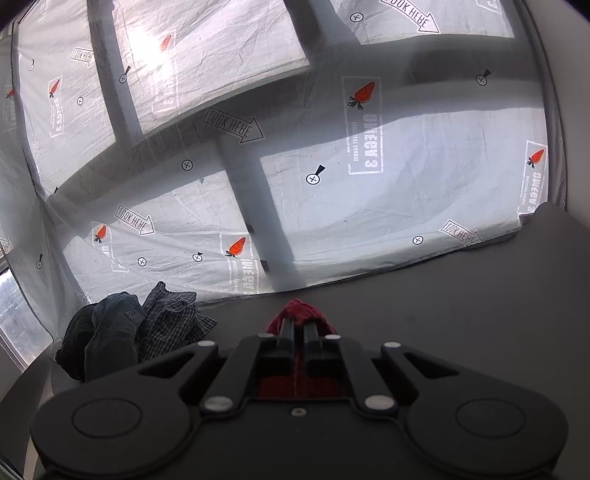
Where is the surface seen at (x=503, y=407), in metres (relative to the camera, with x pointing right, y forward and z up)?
(0.048, 0.045, -0.036)

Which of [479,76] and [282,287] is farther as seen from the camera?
[282,287]

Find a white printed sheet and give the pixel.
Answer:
(369,185)

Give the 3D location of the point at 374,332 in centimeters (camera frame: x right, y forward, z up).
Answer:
(14.8, 52.9, -15.4)

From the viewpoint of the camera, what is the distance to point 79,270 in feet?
2.545

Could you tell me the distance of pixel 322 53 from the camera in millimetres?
461

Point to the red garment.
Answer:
(299,312)

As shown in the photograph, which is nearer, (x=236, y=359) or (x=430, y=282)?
(x=236, y=359)

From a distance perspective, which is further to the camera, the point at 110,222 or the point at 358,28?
the point at 110,222

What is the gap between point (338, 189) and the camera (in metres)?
0.608

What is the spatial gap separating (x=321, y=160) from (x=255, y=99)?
20.1 centimetres

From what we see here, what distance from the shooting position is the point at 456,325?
464 millimetres

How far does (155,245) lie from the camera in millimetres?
718

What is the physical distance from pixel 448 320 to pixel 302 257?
0.390 metres

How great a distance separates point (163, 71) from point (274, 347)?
71.4 centimetres

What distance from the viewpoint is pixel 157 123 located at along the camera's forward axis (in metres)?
0.562

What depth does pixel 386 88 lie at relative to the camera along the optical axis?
47.7cm

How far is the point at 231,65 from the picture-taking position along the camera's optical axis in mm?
494

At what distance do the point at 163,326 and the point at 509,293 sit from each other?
791 millimetres
